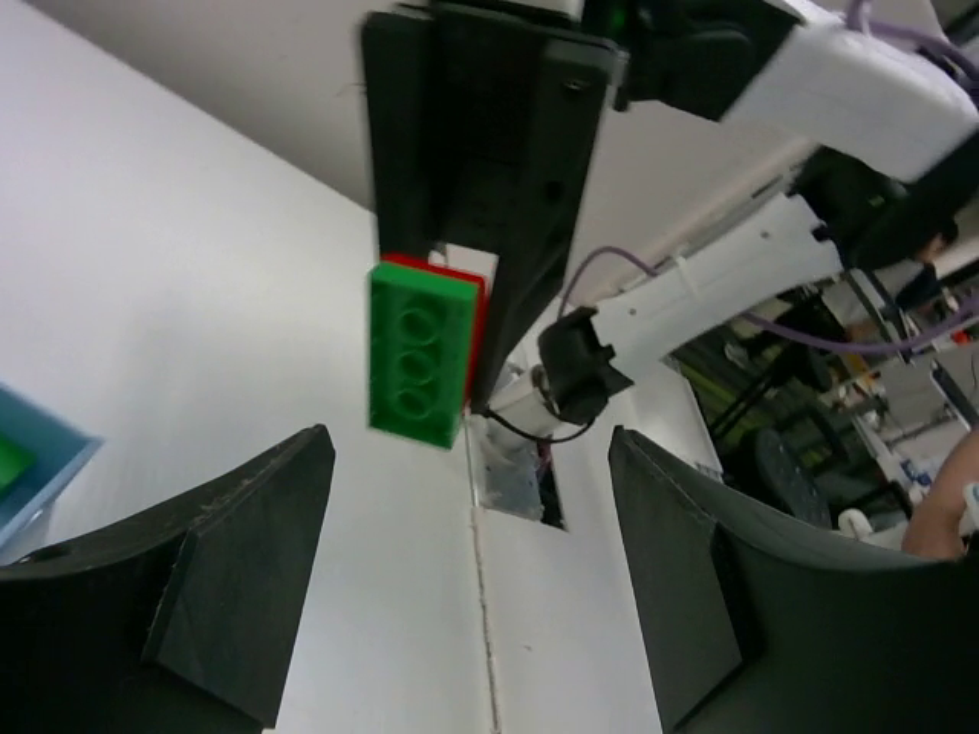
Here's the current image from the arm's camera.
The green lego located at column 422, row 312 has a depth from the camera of 17.6 cm.
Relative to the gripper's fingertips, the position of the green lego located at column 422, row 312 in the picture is higher.
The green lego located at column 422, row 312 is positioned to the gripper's left.
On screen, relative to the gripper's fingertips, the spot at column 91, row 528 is lower.
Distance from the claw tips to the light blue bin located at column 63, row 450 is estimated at 24.5 cm.
